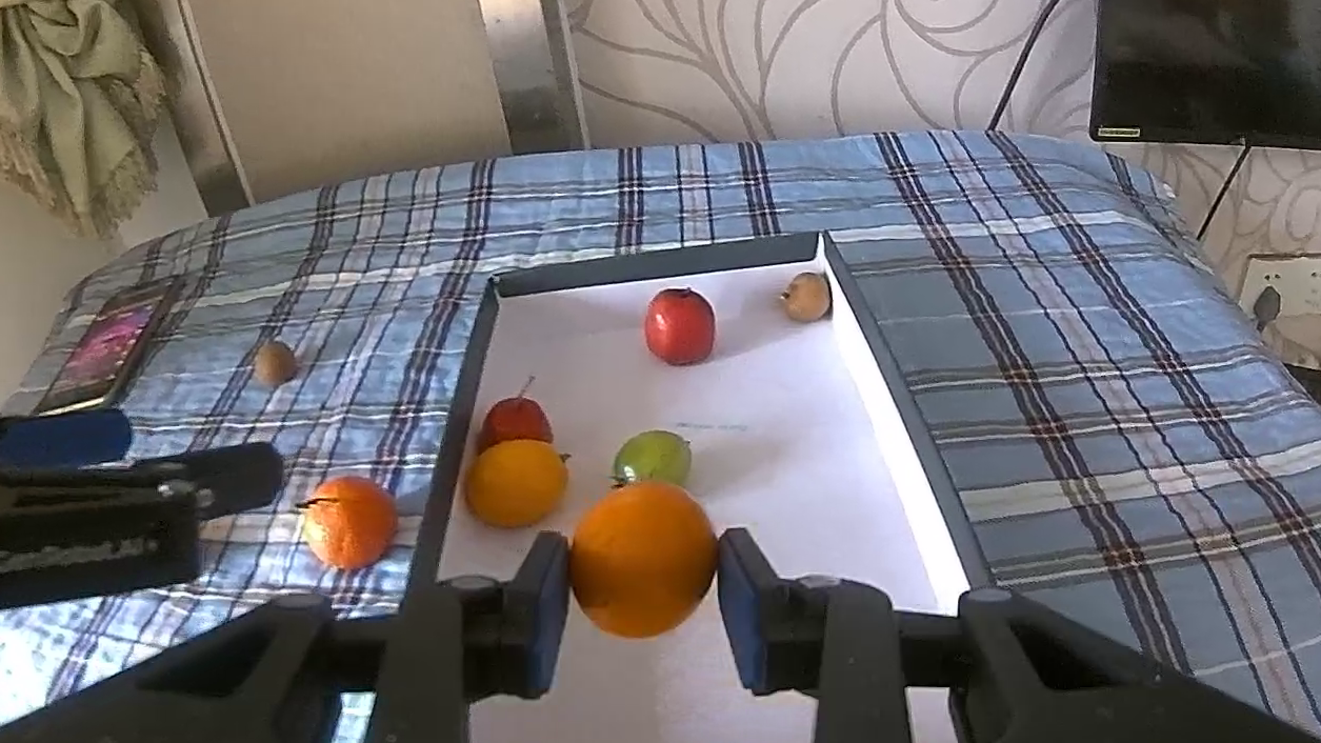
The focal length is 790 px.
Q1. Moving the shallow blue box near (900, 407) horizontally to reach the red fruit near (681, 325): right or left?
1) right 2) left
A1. 2)

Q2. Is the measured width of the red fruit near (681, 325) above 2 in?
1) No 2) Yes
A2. 1)

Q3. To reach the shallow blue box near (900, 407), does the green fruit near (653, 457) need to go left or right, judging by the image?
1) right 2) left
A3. 1)

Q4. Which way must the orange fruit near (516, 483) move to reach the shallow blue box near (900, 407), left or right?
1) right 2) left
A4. 1)

